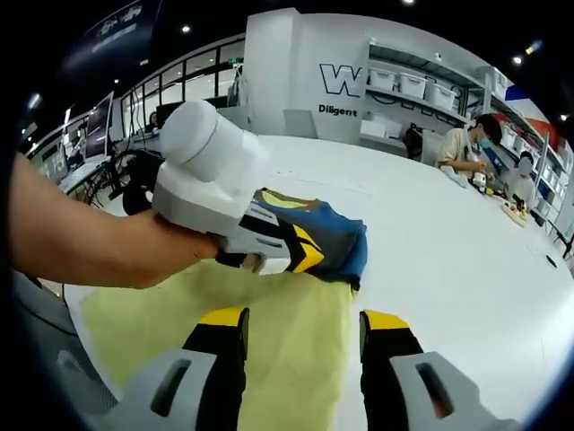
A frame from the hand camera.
Find the depth of the surface at (x=346, y=224). Write numbers in words. thirty centimetres
The surface at (x=191, y=163) to the surface at (x=346, y=224), how far? Write numbers in words. twenty-six centimetres
What's the z-distance of the surface at (x=411, y=297) from the camera? Write numbers in words. twenty centimetres
